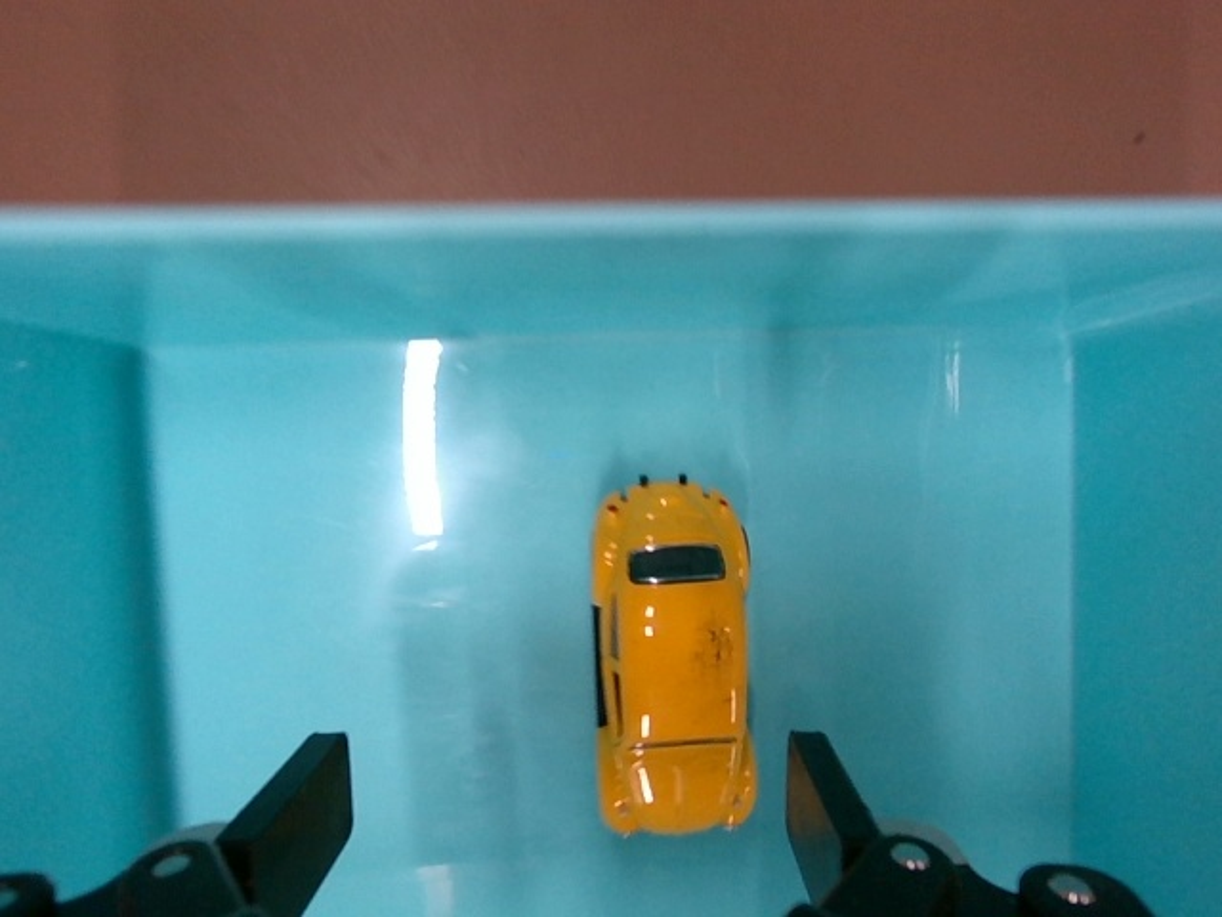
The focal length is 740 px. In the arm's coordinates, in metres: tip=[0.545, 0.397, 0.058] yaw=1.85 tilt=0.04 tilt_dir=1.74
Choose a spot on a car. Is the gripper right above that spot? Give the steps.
Car: pixel (673, 660)
Where the gripper would land: (575, 644)
Offset right in the picture ≈ 0.027 m
Offset up in the picture ≈ 0.009 m, ignoring height (the point only appears below the landing spot because of the viewpoint)
Picture right, in the arm's axes = (cos(yaw), sin(yaw)) = (cos(1.85), sin(1.85)) = (-0.276, 0.961)
Picture up, in the arm's axes = (-sin(yaw), cos(yaw)) = (-0.961, -0.276)
Move = offset right · picture right + offset up · picture up = 0.027 · (-0.276, 0.961) + 0.009 · (-0.961, -0.276) = (-0.016, 0.023) m
New position = tip + move = (0.545, 0.397) + (-0.016, 0.023) = (0.529, 0.420) m
Distance to move = √((-0.016)² + 0.023²) = 0.028 m
Lined up (within 0.02 m)? 0.028 ≥ 0.02, so no
